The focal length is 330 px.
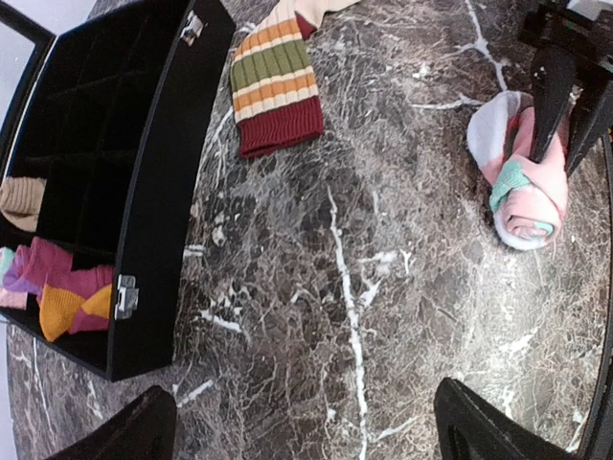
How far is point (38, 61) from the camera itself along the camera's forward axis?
0.291 meters

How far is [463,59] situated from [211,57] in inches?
9.08

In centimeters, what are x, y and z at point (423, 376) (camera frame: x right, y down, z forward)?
(9.0, 10.4, 21.0)

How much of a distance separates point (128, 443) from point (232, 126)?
26.6cm

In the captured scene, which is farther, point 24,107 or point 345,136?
point 24,107

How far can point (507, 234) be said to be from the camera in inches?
7.77

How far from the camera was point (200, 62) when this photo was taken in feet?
0.851

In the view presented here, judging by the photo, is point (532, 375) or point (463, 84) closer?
point (532, 375)

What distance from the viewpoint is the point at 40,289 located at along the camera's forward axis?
221 millimetres

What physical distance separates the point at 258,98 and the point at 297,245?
135mm

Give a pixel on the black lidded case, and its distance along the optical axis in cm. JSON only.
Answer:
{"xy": [164, 220], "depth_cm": 24.5}

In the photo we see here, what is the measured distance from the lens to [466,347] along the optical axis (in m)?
0.205

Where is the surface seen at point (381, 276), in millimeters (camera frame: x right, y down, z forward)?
(60, 32, 230)

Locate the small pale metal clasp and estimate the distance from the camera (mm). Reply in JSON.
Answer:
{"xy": [125, 298], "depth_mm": 200}

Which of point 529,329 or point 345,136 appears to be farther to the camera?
point 345,136

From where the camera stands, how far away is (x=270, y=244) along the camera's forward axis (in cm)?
25.6

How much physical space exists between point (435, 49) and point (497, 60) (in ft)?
0.192

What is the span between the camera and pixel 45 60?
297mm

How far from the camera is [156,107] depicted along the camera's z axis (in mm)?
216
